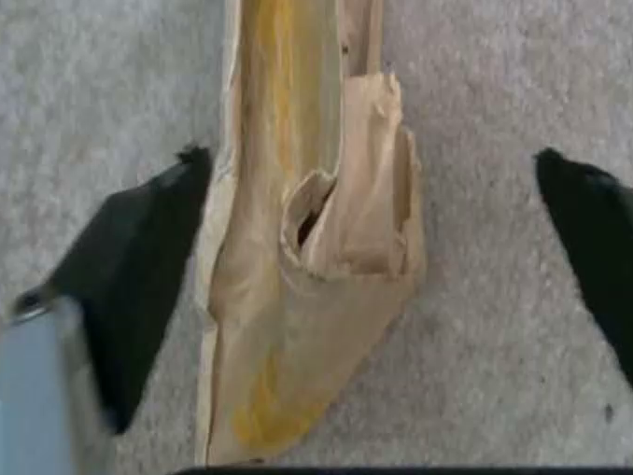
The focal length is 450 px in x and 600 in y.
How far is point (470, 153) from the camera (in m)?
0.165
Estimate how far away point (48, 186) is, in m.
0.170
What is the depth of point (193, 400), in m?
0.161
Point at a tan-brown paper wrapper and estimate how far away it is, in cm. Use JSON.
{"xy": [309, 252], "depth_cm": 10.5}
